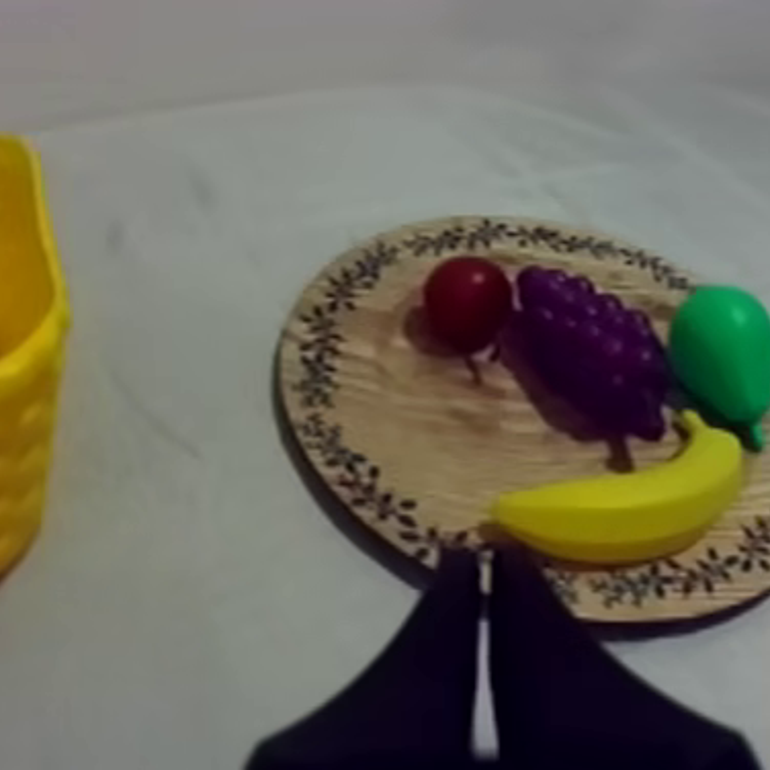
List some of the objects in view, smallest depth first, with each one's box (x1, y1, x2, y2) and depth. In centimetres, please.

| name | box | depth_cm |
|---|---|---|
| yellow toy banana | [491, 412, 743, 565] | 33.9 |
| purple toy grapes | [516, 266, 672, 440] | 39.9 |
| red toy apple | [424, 256, 512, 354] | 43.2 |

